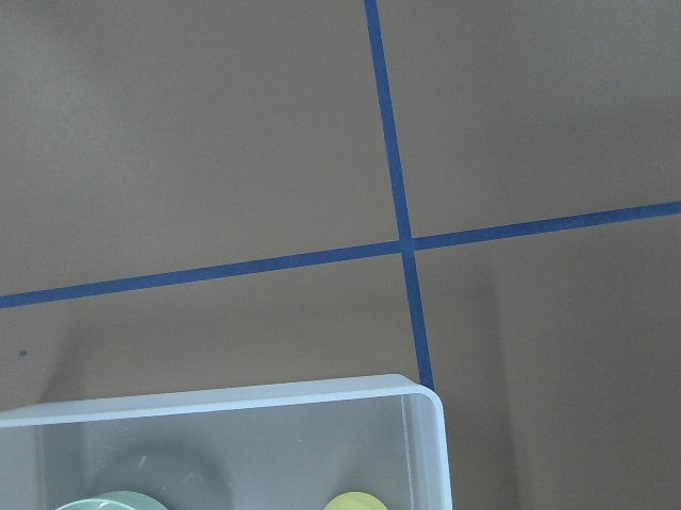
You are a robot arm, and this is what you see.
Depth reading at pixel (97, 255)? Spell it out.
Answer:
forty-one centimetres
Pixel (22, 109) — depth? Spell it out.
Answer:
forty-two centimetres
quick q: pixel (395, 336) under 91 centimetres from the cam?
Answer:
yep
Guess how far pixel (449, 244) is from the lens. Spell it out.
Answer:
forty centimetres
is pixel (39, 155) closer than 20 centimetres to the camera
Answer:
nope
Let me know the depth of pixel (11, 57). Spell it out.
Answer:
forty-three centimetres
How far is pixel (497, 452) from where the picture was taken? Spell it out.
Answer:
thirty-eight centimetres
Judging from the image, how far is pixel (449, 244) from pixel (497, 452)? Spell it out.
Answer:
seventeen centimetres
